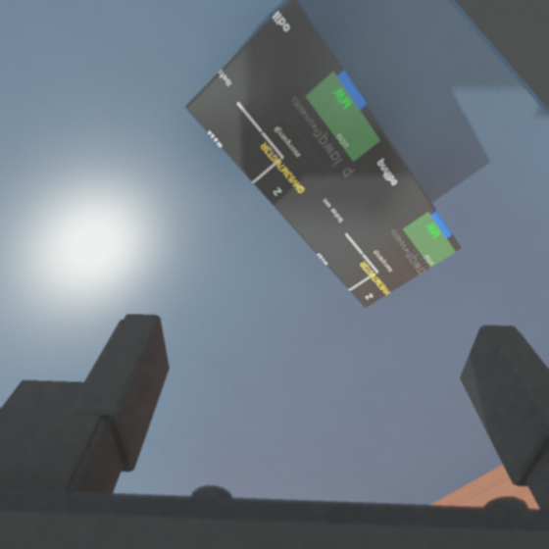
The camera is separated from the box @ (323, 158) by 12.1 centimeters.
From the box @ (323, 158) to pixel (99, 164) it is 9.8 centimeters.
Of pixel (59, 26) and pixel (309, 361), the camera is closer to pixel (59, 26).
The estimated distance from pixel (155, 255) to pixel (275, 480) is 20.1 centimeters.
